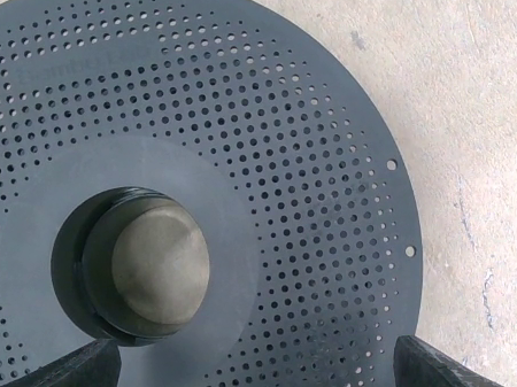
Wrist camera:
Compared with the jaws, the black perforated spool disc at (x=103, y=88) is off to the left.
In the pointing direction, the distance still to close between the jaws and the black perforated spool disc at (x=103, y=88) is 3.0in.
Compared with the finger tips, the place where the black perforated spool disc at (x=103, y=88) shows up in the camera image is higher.
